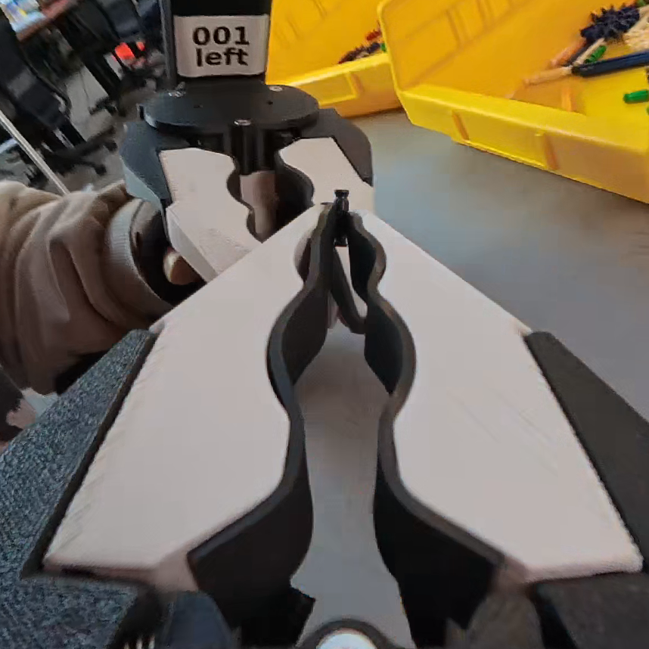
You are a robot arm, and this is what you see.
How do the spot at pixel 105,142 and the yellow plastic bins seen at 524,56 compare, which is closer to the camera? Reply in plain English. The yellow plastic bins seen at 524,56 is the nearer one.
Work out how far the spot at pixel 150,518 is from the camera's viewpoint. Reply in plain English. Roughly 71 mm.
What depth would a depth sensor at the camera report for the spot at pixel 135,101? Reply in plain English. About 4492 mm.
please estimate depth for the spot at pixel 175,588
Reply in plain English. It's 65 mm away.
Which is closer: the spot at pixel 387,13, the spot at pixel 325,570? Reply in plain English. The spot at pixel 325,570 is nearer.
